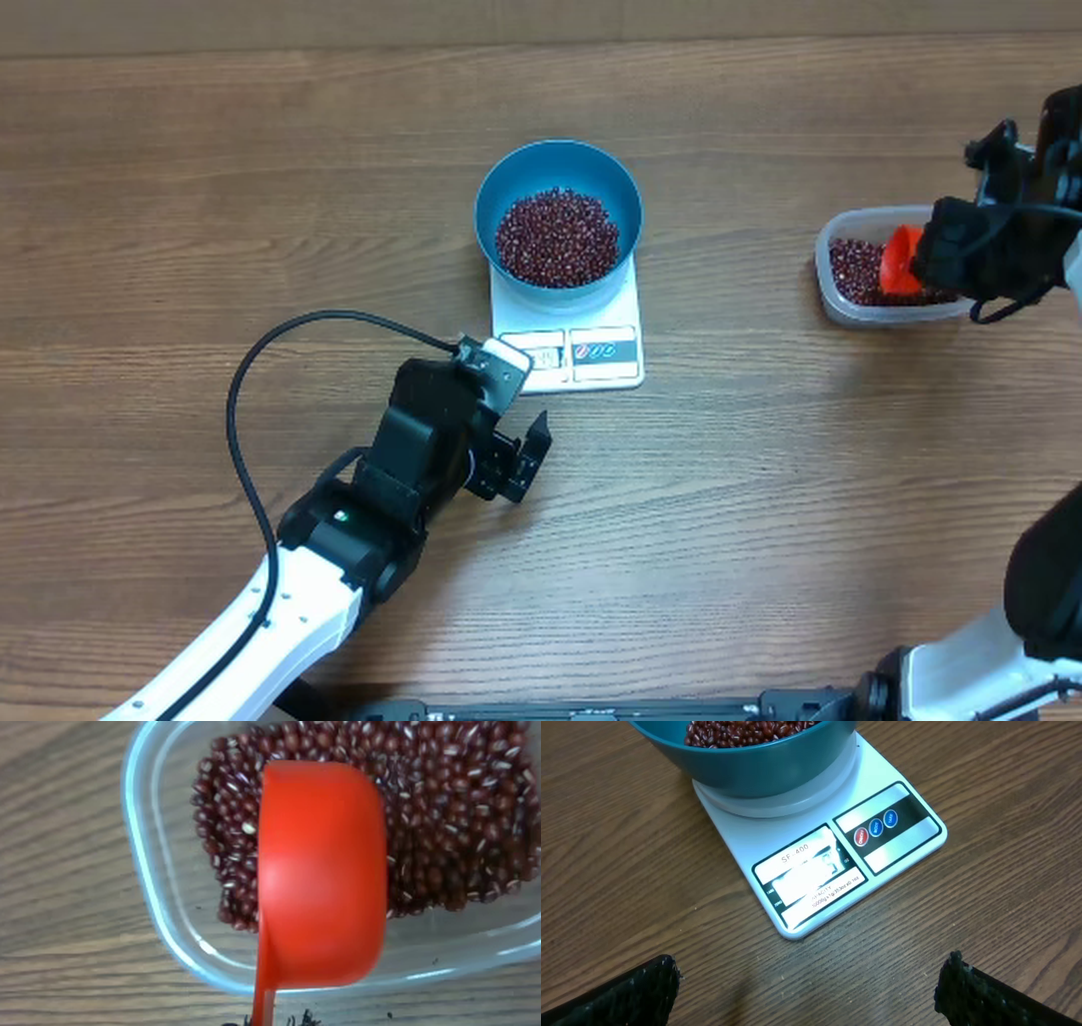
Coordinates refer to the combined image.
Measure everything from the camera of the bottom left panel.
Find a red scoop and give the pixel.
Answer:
[317, 869]

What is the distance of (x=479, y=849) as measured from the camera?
0.18 m

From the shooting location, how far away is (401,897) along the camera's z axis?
0.627 ft

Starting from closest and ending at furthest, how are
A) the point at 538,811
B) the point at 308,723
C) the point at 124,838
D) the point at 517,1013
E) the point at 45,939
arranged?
the point at 538,811 → the point at 308,723 → the point at 517,1013 → the point at 124,838 → the point at 45,939

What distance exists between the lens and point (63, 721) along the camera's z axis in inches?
10.04

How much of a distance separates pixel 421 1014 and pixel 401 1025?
0.01 meters

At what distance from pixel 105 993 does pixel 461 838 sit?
211mm

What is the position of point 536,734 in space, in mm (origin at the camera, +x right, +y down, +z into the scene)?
(93, -49, 163)

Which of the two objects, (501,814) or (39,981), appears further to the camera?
(39,981)

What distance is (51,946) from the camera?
278 millimetres

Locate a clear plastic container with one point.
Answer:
(166,911)

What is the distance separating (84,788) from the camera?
0.26 meters

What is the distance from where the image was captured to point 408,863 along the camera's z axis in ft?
0.63

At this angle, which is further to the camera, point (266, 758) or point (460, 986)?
point (460, 986)

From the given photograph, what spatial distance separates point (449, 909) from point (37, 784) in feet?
0.74

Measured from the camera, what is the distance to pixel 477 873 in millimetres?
179

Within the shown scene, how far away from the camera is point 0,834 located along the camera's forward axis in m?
0.28

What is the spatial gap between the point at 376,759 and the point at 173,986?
0.530ft

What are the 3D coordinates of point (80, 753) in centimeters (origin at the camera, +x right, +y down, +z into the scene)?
(-10.2, -6.5, 25.5)
